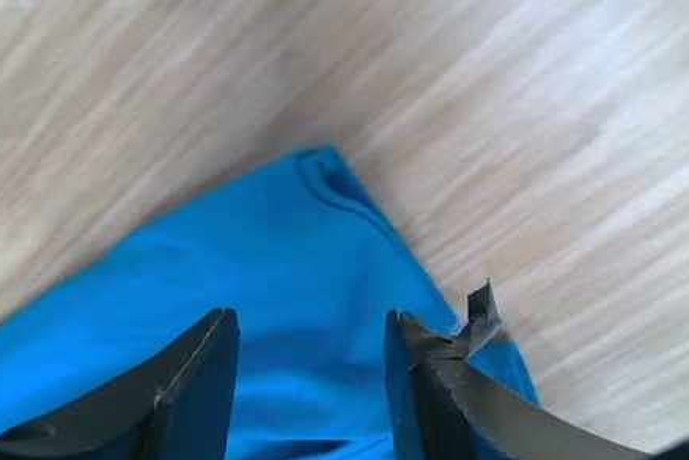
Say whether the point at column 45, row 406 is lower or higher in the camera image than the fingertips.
Lower.
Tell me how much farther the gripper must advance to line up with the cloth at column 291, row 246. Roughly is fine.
4 centimetres.
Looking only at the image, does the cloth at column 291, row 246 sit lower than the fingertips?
No.
